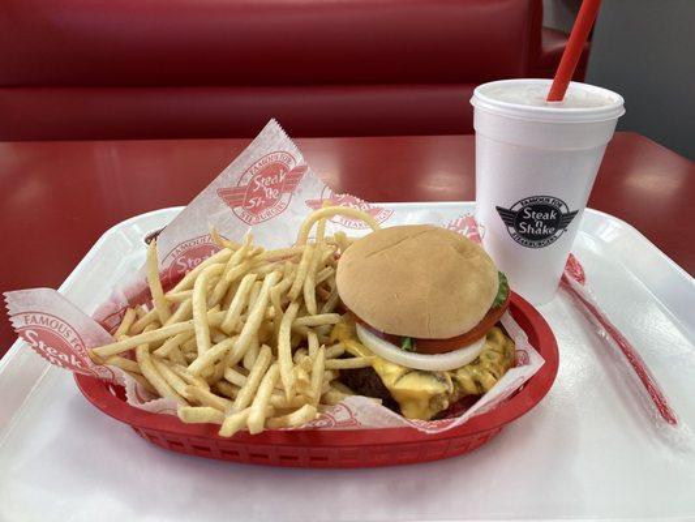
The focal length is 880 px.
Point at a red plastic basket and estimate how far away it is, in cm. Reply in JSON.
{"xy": [329, 439], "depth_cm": 41.8}
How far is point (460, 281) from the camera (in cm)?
46.1
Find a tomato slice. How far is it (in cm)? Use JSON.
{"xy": [454, 339], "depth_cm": 45.2}
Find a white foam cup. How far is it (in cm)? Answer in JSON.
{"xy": [536, 174], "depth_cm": 51.2}
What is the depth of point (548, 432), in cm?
45.5
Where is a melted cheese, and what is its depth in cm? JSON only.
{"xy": [434, 384], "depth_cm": 44.3}
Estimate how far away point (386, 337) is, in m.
0.457
